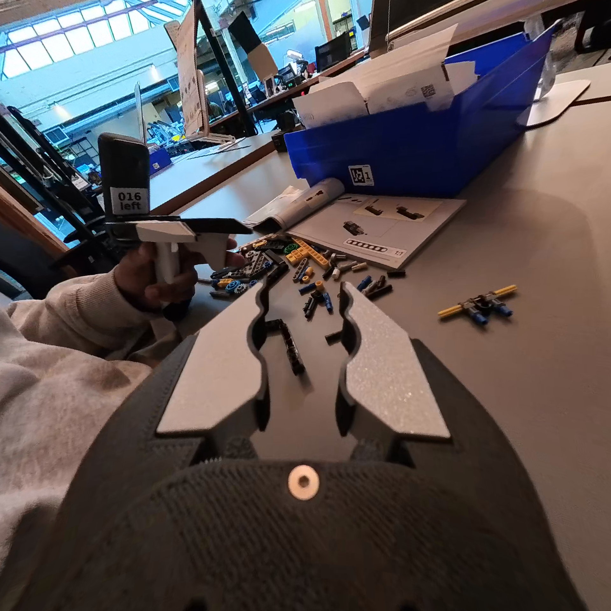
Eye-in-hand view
For the surface at (x=138, y=397) and the open instruction booklet at (x=380, y=225), which is farther from the camera? The open instruction booklet at (x=380, y=225).
How far does the surface at (x=451, y=119) lie from the point of view of this shot? Roughly 24.2 centimeters.
Depth of the small yellow-axle subassembly at (x=478, y=304) from the viewer? Roughly 18.2 centimeters.
The surface at (x=177, y=172) — depth? Roughly 127.8 centimeters.
